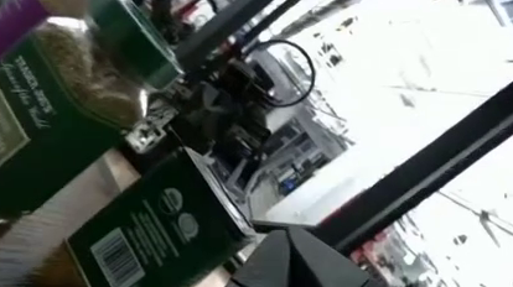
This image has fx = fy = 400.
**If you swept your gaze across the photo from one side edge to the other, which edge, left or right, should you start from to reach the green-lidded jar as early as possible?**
left

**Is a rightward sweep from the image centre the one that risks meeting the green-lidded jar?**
no

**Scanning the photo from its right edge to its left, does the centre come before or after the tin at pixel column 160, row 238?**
before

